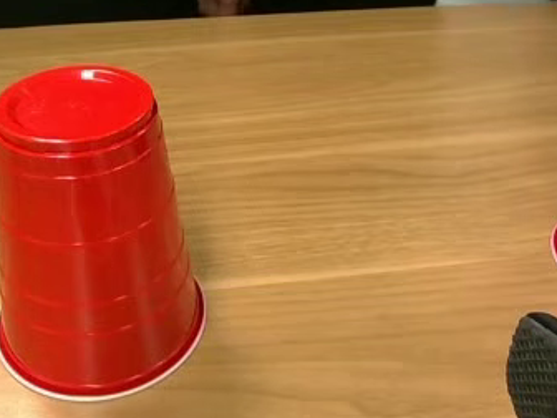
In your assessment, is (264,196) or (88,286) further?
(264,196)

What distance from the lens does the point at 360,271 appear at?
1.111 ft

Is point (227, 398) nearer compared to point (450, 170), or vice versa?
point (227, 398)

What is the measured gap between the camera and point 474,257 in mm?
353

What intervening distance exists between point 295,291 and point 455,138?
18.5 cm

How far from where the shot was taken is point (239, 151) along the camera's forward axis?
419 millimetres

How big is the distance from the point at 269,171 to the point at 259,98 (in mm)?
93

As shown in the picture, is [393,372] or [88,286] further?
[393,372]

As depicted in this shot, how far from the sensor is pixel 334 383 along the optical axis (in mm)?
283

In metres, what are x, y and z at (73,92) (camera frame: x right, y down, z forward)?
(-0.079, -0.045, 0.240)

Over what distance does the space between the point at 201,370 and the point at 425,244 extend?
143 mm

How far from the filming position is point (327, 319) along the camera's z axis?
312mm

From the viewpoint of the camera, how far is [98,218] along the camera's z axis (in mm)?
230

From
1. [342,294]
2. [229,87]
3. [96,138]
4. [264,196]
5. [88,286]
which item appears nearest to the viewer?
[96,138]

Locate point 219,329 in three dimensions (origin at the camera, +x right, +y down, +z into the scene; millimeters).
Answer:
(-27, 54, 302)

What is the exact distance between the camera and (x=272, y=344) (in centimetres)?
29.7

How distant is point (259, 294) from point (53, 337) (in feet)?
0.339

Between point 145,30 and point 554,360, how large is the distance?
54.3 centimetres

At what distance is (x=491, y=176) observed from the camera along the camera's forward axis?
413 millimetres

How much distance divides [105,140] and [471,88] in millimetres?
361

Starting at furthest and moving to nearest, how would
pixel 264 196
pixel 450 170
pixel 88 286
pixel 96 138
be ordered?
pixel 450 170 > pixel 264 196 > pixel 88 286 > pixel 96 138

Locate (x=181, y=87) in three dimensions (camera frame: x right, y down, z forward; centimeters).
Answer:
(-7.4, -9.3, 48.6)

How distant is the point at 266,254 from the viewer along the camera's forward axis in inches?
13.54
